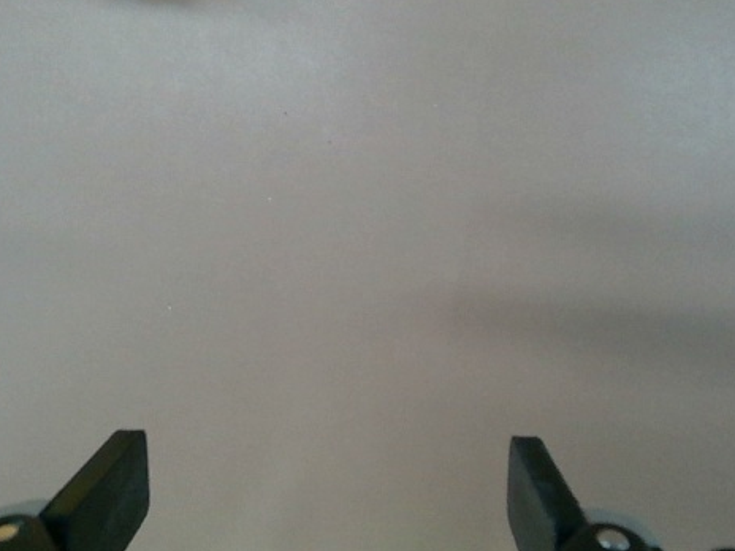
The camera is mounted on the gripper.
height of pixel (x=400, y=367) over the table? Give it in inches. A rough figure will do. about 0 inches
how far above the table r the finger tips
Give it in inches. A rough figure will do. about 17 inches
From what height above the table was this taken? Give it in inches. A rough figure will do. about 23 inches
